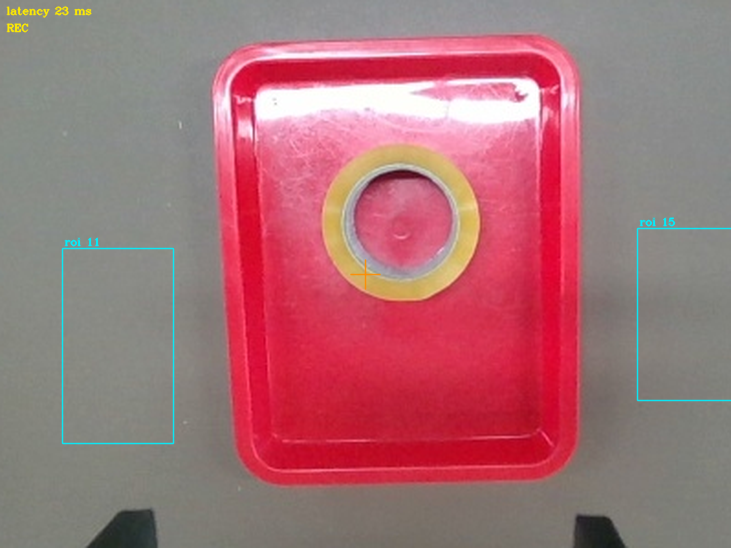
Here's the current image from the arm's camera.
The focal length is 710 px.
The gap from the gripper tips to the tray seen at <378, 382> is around 408 millimetres.
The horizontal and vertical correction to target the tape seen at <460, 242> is 44 millimetres to the right and 42 millimetres up.
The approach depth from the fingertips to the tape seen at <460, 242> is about 347 millimetres.
